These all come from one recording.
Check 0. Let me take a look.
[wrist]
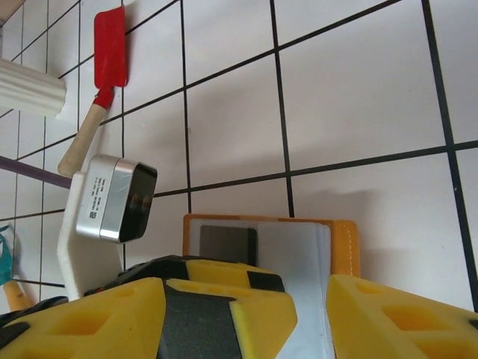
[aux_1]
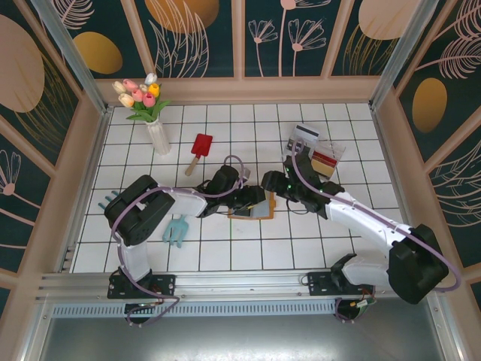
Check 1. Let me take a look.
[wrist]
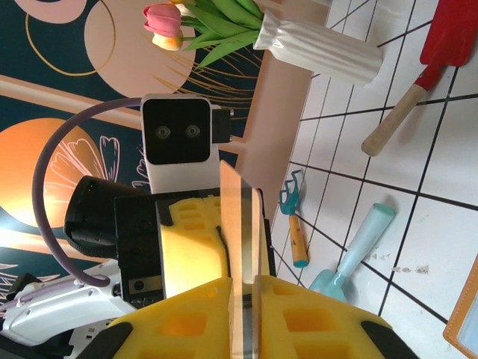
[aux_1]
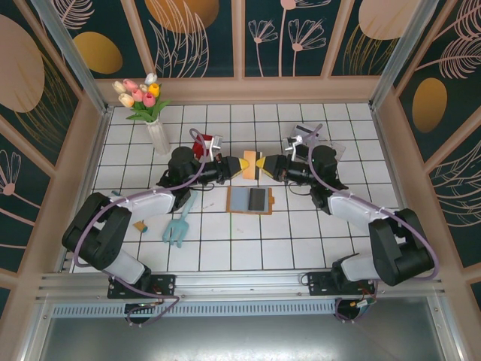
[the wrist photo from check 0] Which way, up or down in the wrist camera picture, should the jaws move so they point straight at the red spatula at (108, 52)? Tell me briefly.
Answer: It has to go up to point at the red spatula at (108, 52).
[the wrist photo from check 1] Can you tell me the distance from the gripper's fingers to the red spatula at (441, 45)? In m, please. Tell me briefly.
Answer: The fingertips are 0.353 meters from the red spatula at (441, 45).
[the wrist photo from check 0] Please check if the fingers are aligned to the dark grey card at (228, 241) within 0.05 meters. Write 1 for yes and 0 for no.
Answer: 0
